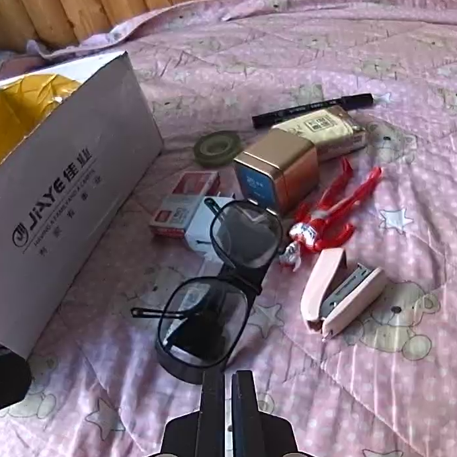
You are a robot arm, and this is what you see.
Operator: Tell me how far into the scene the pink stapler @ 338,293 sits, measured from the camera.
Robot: 25.7 cm
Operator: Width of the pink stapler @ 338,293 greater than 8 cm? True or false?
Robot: false
